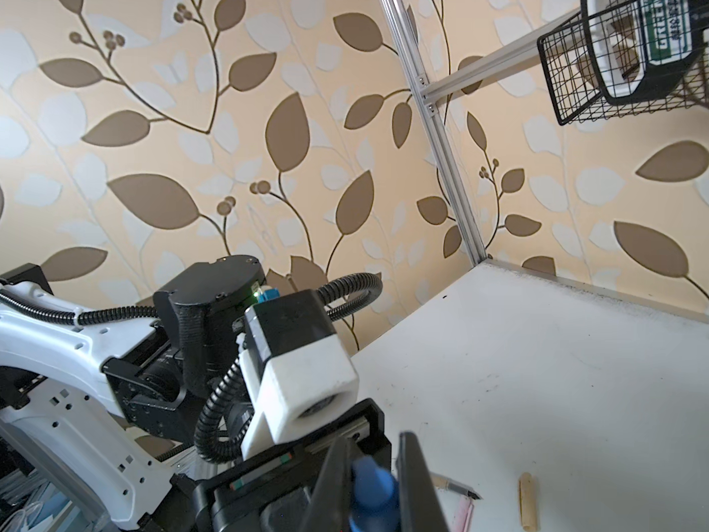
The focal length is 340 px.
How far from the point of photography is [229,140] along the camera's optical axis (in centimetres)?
70.3

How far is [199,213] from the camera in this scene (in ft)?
2.325

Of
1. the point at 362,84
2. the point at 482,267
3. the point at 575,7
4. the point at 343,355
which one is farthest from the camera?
the point at 482,267

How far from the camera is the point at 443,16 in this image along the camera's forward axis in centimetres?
65.7

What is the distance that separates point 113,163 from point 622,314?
36.36 inches

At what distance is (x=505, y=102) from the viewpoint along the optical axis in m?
0.620

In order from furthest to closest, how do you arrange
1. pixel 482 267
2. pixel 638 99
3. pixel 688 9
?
pixel 482 267
pixel 638 99
pixel 688 9

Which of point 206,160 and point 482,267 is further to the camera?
point 482,267

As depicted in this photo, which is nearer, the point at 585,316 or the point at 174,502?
the point at 174,502

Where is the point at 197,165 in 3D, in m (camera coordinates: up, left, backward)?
(0.188, 0.313, -0.692)

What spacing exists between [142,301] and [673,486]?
0.849 metres

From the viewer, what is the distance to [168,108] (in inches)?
25.94

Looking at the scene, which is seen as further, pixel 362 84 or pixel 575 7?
pixel 362 84

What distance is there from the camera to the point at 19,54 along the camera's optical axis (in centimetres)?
57.8

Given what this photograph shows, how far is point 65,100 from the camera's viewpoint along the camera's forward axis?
0.608m

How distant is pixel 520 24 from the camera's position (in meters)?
0.522

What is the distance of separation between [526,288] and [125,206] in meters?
0.817

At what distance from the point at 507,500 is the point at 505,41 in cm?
64.4

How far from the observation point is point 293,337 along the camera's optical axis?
0.435 feet

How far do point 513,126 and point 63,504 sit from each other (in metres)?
1.195

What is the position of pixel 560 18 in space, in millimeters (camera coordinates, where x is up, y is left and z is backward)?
(330, -294, -463)

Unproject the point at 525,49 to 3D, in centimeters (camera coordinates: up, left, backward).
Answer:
(31.3, -26.5, -50.7)

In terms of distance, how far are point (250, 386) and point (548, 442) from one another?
433mm
